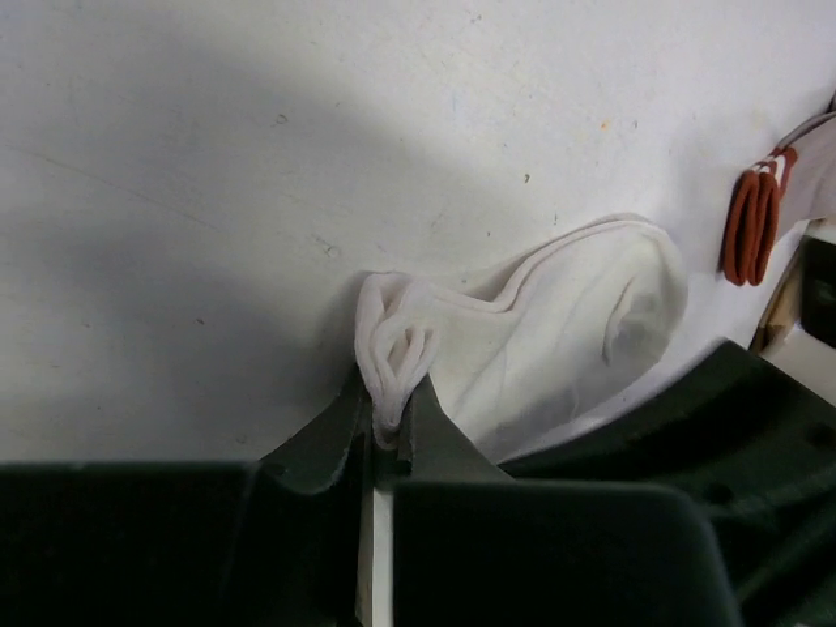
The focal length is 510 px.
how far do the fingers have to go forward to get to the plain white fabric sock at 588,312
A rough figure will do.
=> 6 cm
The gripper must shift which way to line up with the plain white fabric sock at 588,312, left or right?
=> right
